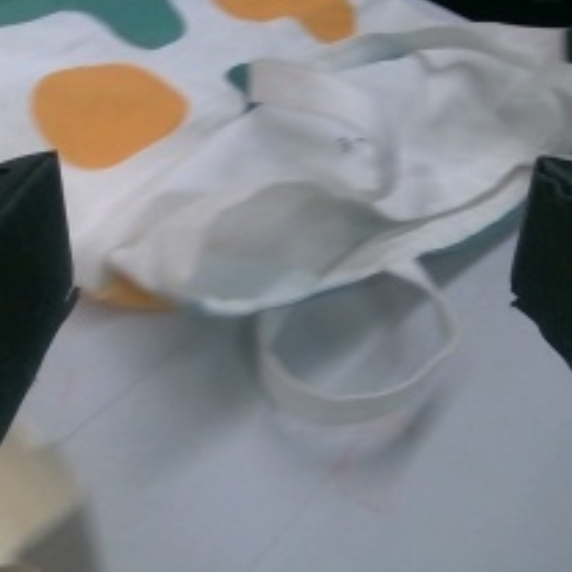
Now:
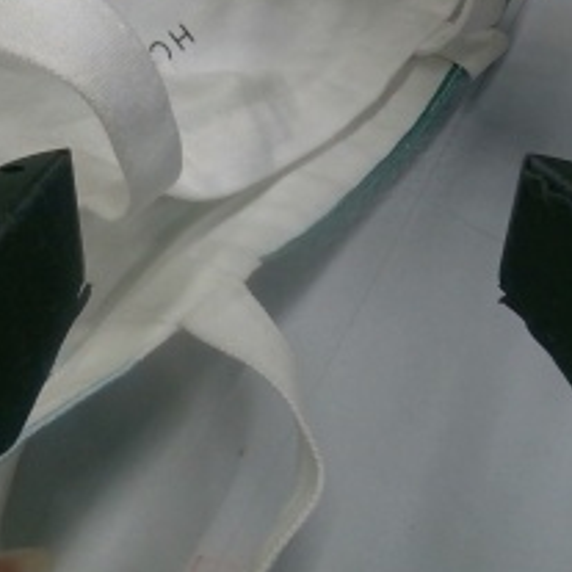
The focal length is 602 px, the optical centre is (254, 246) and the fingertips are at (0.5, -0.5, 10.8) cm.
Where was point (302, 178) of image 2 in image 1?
[444, 223]
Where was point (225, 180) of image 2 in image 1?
[402, 213]
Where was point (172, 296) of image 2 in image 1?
[374, 259]
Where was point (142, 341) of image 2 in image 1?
[361, 272]
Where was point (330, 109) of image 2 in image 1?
[463, 188]
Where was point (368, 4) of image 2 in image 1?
[491, 133]
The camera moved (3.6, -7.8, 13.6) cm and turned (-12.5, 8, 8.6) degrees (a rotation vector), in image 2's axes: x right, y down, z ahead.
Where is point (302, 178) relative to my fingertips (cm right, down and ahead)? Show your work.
In image 1: (444, 223)
Lens distortion: small
Without the rotation = (444, 223) rotated by (12.5, -8, -8.6) degrees = (345, 69)
Disparity in y = 69 - 178 = -109 px
Pixels from centre = 69 - 246 = -177 px
Depth = (focal length · move down - pixels from centre · move ahead) / disparity = (602 · (-7.8) - (-177) · 13.6) / (-109) = (-4695.6 - (-2407.2)) / (-109) = -2288.4 / (-109) = 21.0 cm
Right of the camera = (x - centre x) · depth / focal length = (302 - 254) · 21.0 / 602 = 1.7 cm
Down from the camera = (y - centre y) · depth / focal length = (178 - 246) · 21.0 / 602 = -2.4 cm
Offset = (right, down, depth) - fingertips = (1.7, -2.4, 21.0) - (0.5, -0.5, 10.8) = (1.2, -1.9, 10.2) cm
Would closing now pinch that exact spot? no
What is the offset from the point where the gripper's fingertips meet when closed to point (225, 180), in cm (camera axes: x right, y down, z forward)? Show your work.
In image 1: (402, 213)
Lens distortion: small
Without the rotation = (402, 213) rotated by (12.5, -8, -8.6) degrees = (303, 64)
Disparity in y = 64 - 180 = -116 px
Pixels from centre = 64 - 246 = -182 px
Depth = (focal length · move down - pixels from centre · move ahead) / disparity = (602 · (-7.8) - (-182) · 13.6) / (-116) = (-4695.6 - (-2475.2)) / (-116) = -2220.4 / (-116) = 19.1 cm
Right of the camera = (x - centre x) · depth / focal length = (225 - 254) · 19.1 / 602 = -0.9 cm
Down from the camera = (y - centre y) · depth / focal length = (180 - 246) · 19.1 / 602 = -2.1 cm
Offset = (right, down, depth) - fingertips = (-0.9, -2.1, 19.1) - (0.5, -0.5, 10.8) = (-1.4, -1.6, 8.3) cm
Would closing now pinch that exact spot? no
